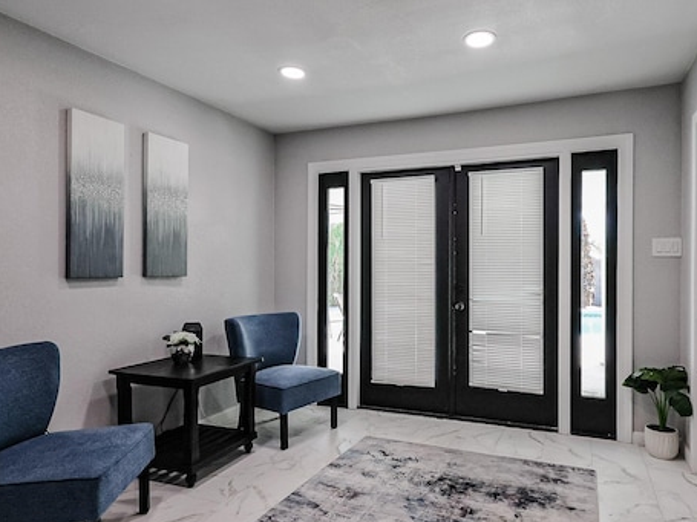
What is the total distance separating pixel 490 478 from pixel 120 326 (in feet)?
8.09

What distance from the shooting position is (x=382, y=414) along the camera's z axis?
4174 millimetres

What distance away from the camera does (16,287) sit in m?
2.67

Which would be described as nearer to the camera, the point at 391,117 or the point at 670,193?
the point at 670,193

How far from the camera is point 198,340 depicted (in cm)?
336

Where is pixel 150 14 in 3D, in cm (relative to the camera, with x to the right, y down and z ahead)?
(-97, -123, 256)

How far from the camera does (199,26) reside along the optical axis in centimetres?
266

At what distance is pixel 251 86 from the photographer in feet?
11.5

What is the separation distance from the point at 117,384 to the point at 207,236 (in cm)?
131

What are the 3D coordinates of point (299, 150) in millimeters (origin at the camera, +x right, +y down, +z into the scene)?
(-437, -1025, 4628)

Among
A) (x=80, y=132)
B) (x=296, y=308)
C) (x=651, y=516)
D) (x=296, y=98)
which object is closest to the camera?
(x=651, y=516)

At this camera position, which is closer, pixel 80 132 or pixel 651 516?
pixel 651 516

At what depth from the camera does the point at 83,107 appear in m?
3.02

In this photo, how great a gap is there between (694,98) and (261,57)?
2622 mm

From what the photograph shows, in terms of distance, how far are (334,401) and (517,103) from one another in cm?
270

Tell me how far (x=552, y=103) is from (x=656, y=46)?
37.4 inches

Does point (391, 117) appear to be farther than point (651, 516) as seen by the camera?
Yes

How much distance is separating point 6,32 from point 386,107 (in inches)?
91.8

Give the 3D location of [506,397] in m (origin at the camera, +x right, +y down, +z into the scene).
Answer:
(1.26, 1.09, 3.76)

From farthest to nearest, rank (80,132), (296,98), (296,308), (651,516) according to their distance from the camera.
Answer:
(296,308)
(296,98)
(80,132)
(651,516)

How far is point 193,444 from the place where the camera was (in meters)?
2.86

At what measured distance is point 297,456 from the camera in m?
3.24

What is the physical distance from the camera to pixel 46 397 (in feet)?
8.17
